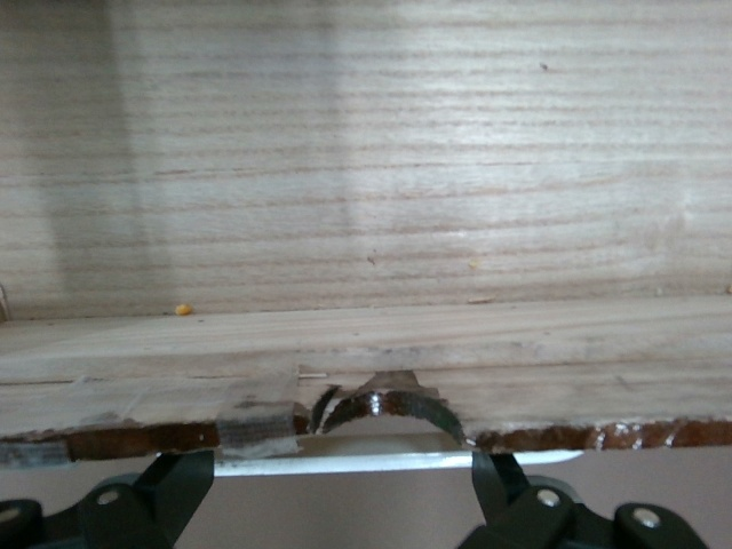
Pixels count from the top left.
distant one of the point at x=353, y=197, the white handle bar at x=342, y=462: The point at x=353, y=197.
distance camera to the point at x=515, y=261: 213 mm.
the point at x=559, y=363 depth from viewpoint: 145 mm.
